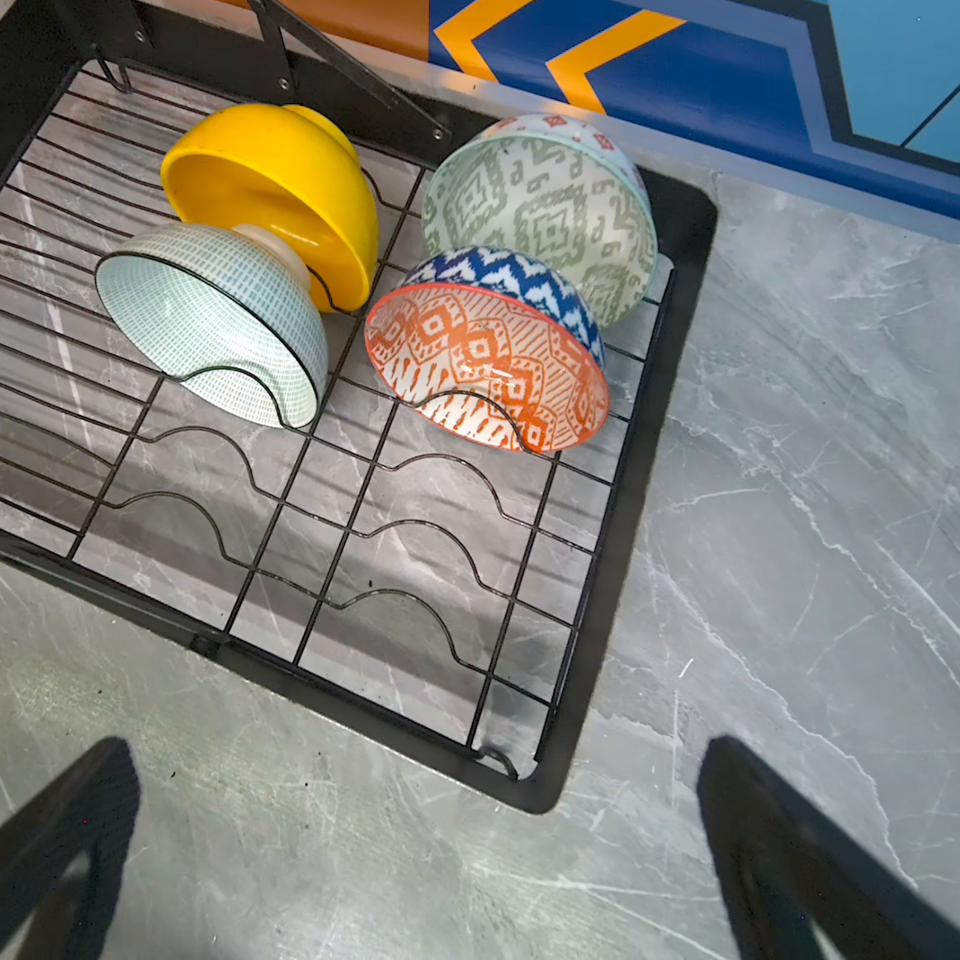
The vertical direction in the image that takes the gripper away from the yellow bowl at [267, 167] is down.
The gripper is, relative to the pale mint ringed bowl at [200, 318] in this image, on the right.
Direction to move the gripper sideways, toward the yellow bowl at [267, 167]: left.
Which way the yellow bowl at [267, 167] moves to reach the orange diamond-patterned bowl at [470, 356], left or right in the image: right.
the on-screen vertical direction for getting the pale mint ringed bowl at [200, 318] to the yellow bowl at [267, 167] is up
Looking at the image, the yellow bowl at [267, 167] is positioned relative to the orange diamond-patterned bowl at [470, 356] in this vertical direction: up.
